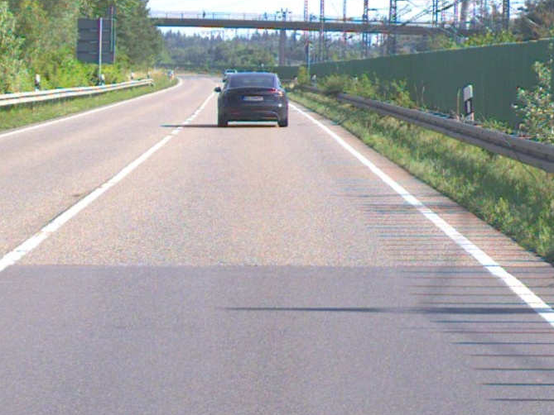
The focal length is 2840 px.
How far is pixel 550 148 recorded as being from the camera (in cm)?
3410

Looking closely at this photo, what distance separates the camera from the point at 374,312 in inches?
686

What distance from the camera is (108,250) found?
75.2 feet

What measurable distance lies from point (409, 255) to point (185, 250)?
1869 millimetres

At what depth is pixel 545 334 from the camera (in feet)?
53.1

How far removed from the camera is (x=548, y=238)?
24450 millimetres

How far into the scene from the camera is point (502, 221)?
27.3 meters

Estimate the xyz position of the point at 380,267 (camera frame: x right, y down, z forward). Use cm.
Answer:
(77, 45, 2111)

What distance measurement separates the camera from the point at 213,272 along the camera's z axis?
20591mm

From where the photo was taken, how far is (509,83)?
1713 inches

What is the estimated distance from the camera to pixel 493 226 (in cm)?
2631

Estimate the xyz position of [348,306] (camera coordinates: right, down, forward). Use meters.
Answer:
(0.44, 0.61, 17.79)

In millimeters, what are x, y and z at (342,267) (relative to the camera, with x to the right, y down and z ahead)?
(482, 444, 21036)
